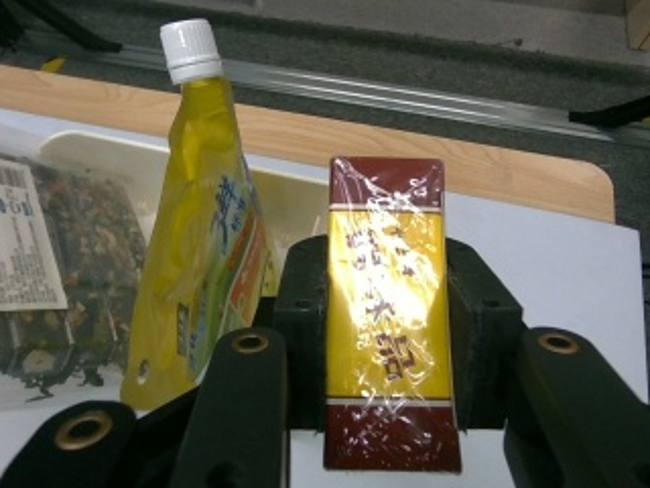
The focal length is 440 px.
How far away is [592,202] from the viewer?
38.6 centimetres

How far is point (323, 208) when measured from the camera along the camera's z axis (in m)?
0.298

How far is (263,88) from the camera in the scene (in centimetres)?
126.0

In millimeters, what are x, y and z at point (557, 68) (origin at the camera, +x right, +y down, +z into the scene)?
(662, -501, 1227)

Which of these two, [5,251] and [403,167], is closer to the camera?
[403,167]

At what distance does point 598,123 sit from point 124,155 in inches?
46.90

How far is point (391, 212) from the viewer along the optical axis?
0.316 ft

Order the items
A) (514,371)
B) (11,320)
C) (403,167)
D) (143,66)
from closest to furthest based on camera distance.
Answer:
(514,371) < (403,167) < (11,320) < (143,66)

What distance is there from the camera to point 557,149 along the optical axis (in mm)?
1119

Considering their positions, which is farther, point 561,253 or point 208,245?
point 561,253

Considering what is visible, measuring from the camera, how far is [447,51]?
50.26 inches

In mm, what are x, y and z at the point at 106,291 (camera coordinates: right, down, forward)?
(-130, 29, 267)

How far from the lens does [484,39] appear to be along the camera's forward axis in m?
1.274

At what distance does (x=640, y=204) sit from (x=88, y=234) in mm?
1187

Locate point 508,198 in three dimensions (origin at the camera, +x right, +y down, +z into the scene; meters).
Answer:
(0.166, -0.041, 0.393)

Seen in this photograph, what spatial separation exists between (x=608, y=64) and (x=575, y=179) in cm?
108.4

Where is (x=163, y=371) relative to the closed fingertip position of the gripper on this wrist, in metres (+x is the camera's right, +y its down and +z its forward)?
(-0.069, 0.038, 0.045)

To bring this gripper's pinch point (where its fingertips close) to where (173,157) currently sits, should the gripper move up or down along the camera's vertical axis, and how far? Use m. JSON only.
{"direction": "up", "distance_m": 0.036}

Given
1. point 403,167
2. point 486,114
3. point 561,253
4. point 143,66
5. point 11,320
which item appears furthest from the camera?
point 143,66

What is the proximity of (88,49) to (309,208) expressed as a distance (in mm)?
1416

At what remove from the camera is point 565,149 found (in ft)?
3.663

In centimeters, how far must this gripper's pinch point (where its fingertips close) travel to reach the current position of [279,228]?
23.1

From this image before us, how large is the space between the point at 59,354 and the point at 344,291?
0.201 metres

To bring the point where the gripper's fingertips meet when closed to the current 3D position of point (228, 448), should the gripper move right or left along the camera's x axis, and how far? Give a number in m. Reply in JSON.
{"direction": "left", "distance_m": 0.024}

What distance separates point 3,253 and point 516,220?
0.349 m

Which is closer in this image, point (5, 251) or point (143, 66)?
point (5, 251)

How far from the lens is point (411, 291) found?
0.300 ft
